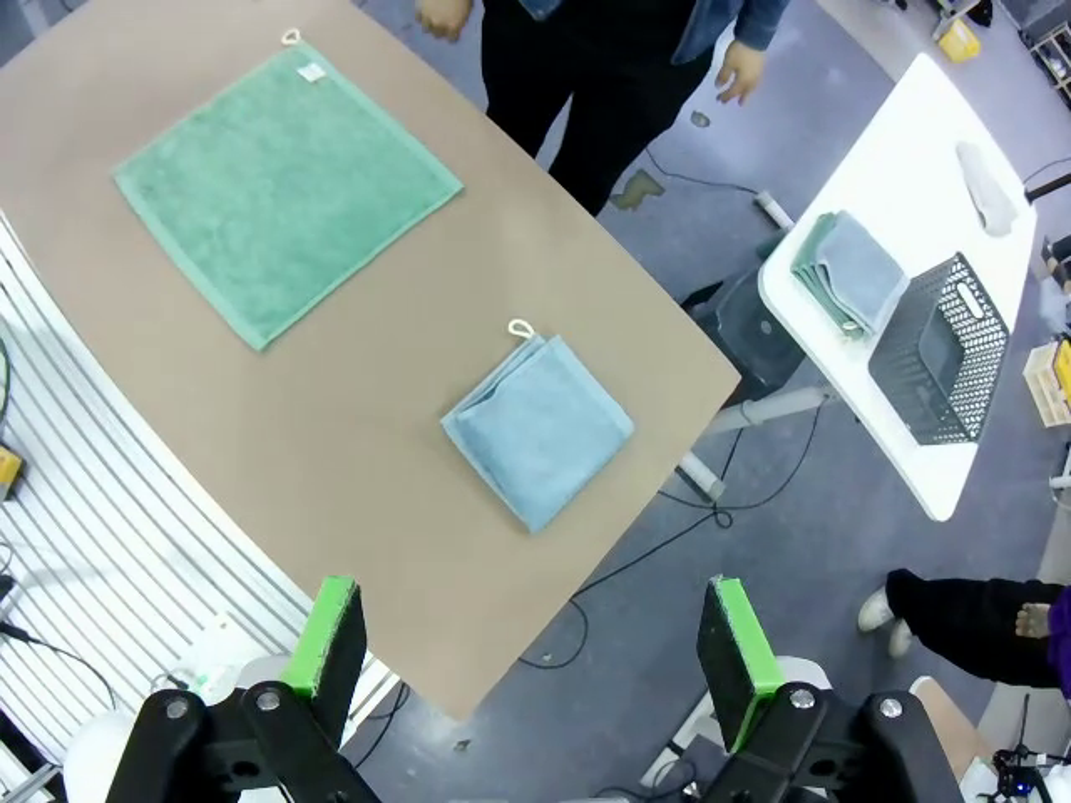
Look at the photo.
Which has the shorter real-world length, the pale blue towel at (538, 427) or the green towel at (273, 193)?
pale blue towel

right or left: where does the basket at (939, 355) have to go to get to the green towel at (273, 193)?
left

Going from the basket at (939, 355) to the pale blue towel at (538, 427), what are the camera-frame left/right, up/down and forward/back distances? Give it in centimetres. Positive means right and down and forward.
-78.2, +12.9, -28.6

